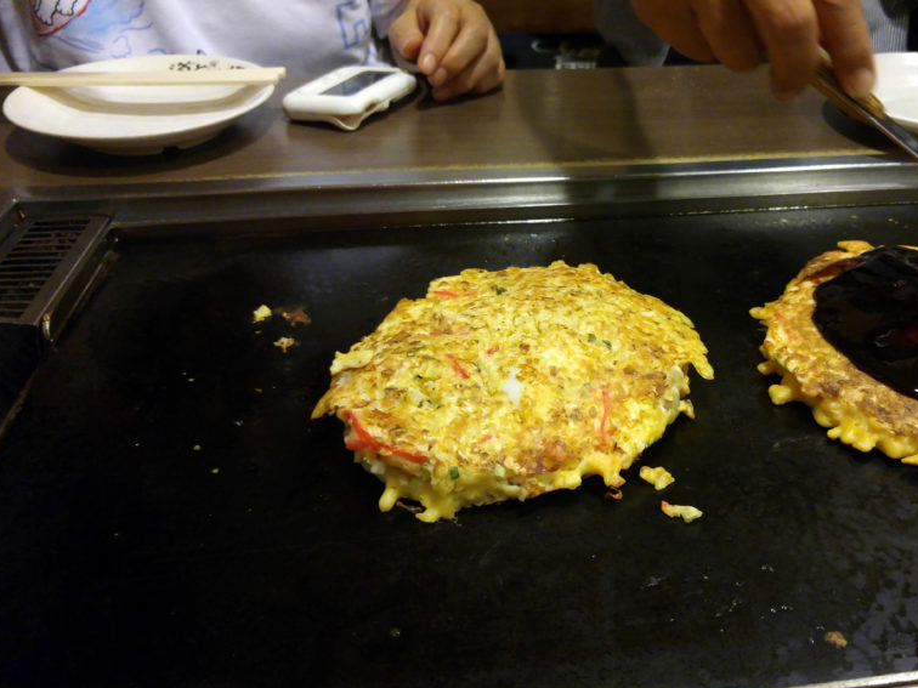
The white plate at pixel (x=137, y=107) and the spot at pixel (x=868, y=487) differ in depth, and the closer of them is the spot at pixel (x=868, y=487).
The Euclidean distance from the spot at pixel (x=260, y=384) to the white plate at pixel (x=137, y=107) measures 26 cm.
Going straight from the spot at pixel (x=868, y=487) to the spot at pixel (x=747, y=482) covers 5 cm.
